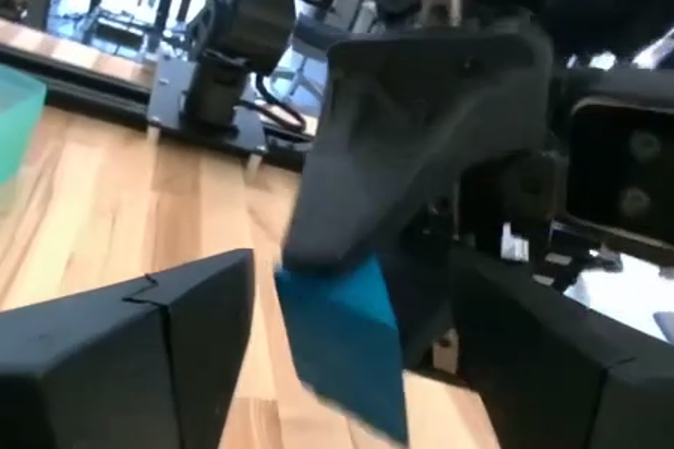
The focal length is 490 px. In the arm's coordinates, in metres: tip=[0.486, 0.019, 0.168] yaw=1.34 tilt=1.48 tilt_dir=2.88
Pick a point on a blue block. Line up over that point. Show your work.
Blue block: pixel (345, 330)
Going straight down, the gripper lands at: (352, 272)
Offset right in the image ≈ -0.004 m
Offset up in the image ≈ -0.025 m
Image right, in the arm's axes = (cos(yaw), sin(yaw)) = (cos(1.34), sin(1.34)) = (0.229, 0.973)
Image up, in the arm's axes = (-sin(yaw), cos(yaw)) = (-0.973, 0.229)
Move = offset right × image right + offset up × image up = -0.004 × (0.229, 0.973) + (-0.025) × (-0.973, 0.229) = (0.023, -0.010) m
Target = tip + move = (0.486, 0.019) + (0.023, -0.010) = (0.509, 0.009) m
Distance to move = √(0.023² + (-0.010)²) = 0.025 m
Already lined up (within 0.02 m)? 0.025 ≥ 0.02, so no
